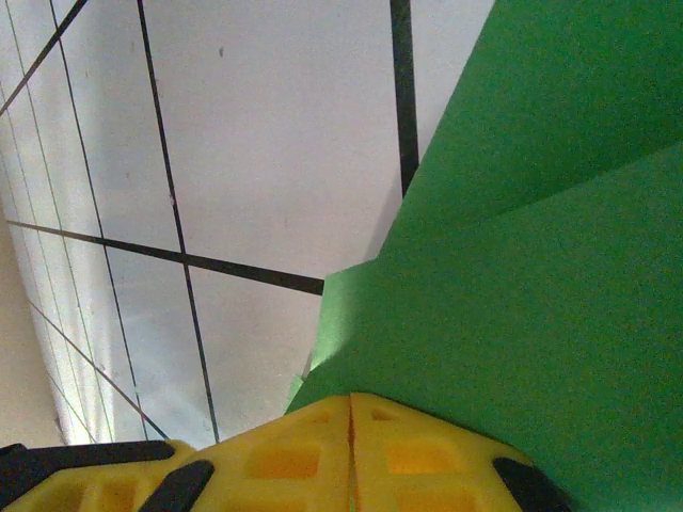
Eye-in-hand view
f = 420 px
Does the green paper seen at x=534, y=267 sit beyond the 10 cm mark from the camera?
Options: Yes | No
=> No
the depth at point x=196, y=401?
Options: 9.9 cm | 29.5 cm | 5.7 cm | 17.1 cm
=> 17.1 cm
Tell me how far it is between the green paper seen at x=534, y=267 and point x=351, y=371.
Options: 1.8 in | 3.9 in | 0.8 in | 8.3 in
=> 1.8 in
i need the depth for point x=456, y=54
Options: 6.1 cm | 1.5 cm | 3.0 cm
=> 6.1 cm
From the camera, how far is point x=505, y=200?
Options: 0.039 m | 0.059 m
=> 0.059 m
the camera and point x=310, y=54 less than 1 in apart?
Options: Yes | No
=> No
